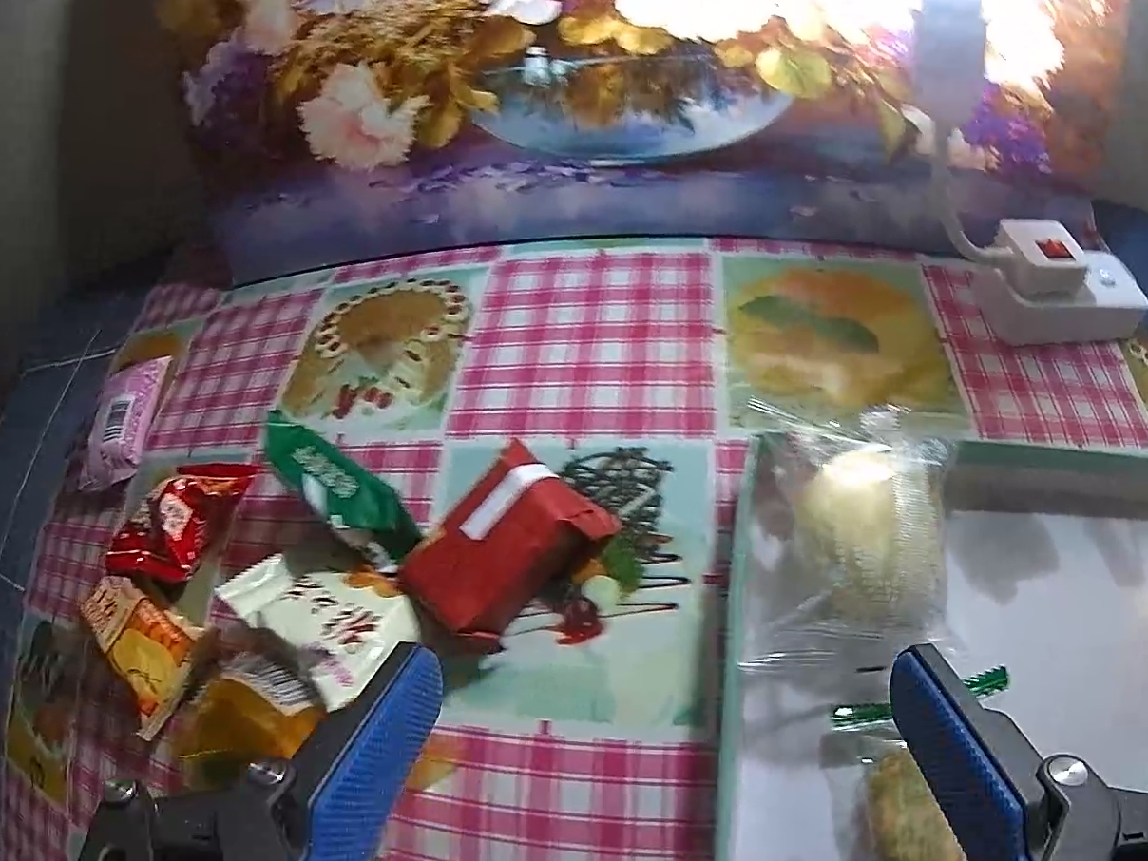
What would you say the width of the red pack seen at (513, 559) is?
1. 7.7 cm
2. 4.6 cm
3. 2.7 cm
2. 4.6 cm
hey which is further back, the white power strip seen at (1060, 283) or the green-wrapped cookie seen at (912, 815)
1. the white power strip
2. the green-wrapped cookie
1. the white power strip
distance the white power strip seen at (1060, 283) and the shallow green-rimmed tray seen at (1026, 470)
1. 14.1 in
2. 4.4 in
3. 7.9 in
2. 4.4 in
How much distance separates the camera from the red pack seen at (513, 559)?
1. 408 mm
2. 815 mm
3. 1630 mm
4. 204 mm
4. 204 mm
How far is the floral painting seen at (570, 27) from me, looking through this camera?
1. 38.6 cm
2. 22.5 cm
2. 22.5 cm
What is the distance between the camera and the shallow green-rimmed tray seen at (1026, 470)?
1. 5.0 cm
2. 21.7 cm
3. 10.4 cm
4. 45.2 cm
2. 21.7 cm
